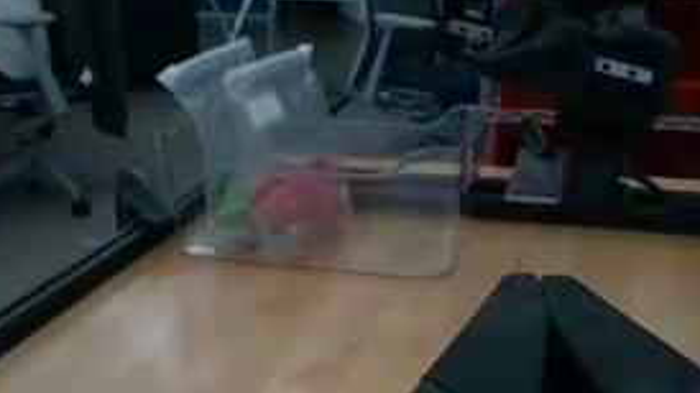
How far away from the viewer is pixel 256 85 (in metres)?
0.683

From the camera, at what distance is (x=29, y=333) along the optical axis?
0.570 metres

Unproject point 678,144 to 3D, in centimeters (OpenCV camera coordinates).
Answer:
(82.8, -13.1, 199.2)

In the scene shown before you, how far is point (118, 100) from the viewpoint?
10.918 ft

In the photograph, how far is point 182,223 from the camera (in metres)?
0.712

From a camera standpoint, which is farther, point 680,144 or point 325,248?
point 680,144

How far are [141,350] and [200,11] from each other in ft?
15.967

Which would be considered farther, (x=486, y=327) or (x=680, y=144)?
(x=680, y=144)

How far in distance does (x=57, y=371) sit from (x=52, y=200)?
9.515 ft

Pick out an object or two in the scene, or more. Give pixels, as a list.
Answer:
- clear bag [236,108]

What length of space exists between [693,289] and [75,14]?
2.874m

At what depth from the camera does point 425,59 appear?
330.1cm

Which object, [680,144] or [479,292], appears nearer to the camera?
[479,292]

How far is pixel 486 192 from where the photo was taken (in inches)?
31.04

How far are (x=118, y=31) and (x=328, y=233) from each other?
2.814m

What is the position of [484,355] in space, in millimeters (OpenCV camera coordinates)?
(13, 15, 79)

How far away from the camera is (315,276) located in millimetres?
652

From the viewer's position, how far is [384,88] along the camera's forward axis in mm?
3355
